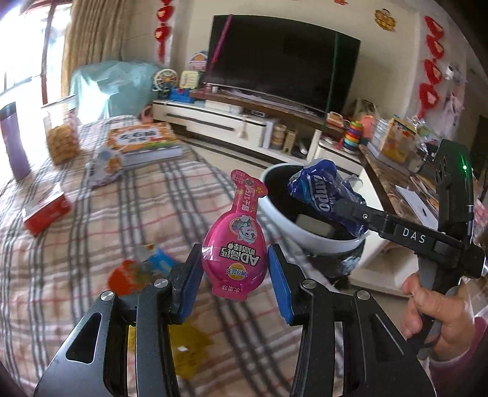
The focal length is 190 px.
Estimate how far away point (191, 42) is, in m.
1.426
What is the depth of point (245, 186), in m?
0.157
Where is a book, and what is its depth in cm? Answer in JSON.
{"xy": [146, 146], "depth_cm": 33.3}
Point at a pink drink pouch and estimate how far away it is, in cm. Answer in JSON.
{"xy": [235, 241], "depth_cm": 11.5}
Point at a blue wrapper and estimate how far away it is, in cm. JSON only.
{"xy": [323, 192], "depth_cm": 17.7}
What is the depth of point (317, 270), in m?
0.209
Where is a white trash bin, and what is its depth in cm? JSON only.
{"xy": [305, 235], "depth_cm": 21.3}
